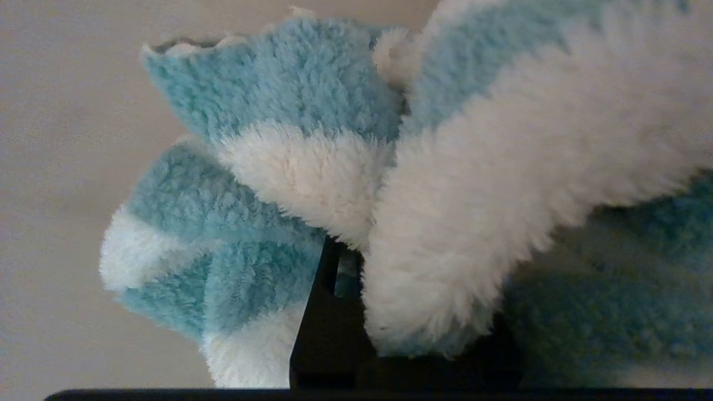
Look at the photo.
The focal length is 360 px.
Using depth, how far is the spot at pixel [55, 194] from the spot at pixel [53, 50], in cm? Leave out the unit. 9.1
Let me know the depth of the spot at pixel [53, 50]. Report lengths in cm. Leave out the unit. 20.5
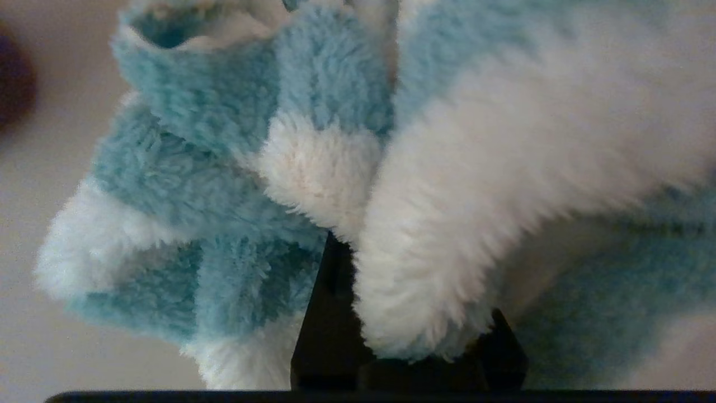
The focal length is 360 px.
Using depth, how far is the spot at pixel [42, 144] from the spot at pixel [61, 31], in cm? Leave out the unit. 5.2
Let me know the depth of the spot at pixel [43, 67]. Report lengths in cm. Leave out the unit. 15.0
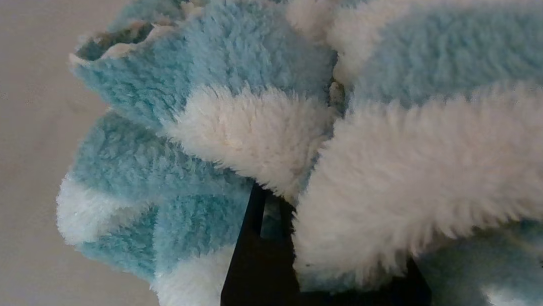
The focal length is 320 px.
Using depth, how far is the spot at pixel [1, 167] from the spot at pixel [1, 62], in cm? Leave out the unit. 8.1
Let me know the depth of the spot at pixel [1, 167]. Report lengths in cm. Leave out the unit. 20.1
